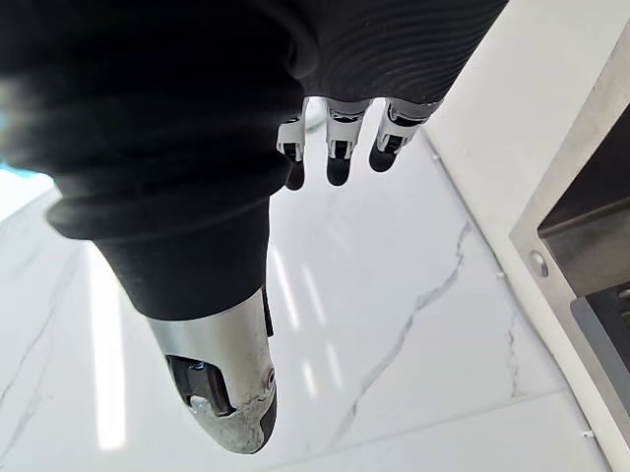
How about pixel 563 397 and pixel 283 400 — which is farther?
pixel 283 400

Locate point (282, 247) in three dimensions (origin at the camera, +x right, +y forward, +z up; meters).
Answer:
(-0.048, 0.570, 0.000)

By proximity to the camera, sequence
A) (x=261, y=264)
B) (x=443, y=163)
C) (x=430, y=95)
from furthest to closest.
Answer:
(x=443, y=163), (x=430, y=95), (x=261, y=264)

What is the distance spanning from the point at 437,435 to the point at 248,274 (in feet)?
1.41

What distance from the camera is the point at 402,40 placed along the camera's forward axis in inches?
2.62

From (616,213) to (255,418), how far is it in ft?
1.02

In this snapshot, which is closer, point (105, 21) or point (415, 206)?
point (105, 21)

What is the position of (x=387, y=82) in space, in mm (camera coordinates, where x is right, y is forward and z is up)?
(22, 83, 46)

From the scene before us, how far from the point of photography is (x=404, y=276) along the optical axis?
1.526 ft

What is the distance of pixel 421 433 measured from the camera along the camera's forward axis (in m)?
0.39

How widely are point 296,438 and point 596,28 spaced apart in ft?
1.69

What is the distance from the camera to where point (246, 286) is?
62mm

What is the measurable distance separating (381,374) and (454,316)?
131 millimetres

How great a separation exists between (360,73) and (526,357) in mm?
433

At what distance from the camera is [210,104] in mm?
44

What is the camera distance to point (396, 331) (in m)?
0.44

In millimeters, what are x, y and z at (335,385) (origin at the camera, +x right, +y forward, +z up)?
(41, 442, -205)

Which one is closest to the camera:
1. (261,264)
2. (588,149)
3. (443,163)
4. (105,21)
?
(105,21)

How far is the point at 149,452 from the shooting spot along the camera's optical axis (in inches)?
18.40

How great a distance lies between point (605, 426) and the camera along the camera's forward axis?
0.28 m

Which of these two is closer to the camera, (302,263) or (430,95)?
(430,95)

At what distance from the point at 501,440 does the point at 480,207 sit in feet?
0.93

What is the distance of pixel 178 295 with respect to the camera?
56 millimetres
